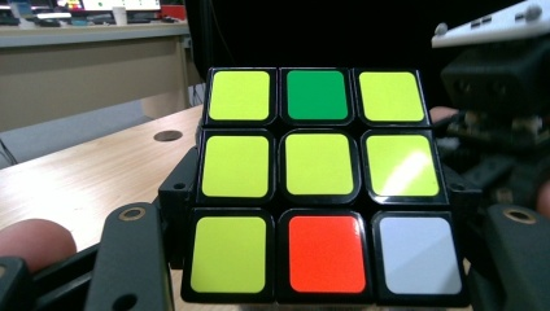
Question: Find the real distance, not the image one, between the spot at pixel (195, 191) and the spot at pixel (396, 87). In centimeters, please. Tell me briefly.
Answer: Going straight from the spot at pixel (195, 191) to the spot at pixel (396, 87) covers 6.7 centimetres.

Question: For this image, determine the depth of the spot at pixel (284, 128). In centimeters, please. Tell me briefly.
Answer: The range from the camera to the spot at pixel (284, 128) is 8.2 centimetres.

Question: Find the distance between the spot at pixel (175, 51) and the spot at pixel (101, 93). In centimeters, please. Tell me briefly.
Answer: Between the spot at pixel (175, 51) and the spot at pixel (101, 93), the distance is 54.2 centimetres.

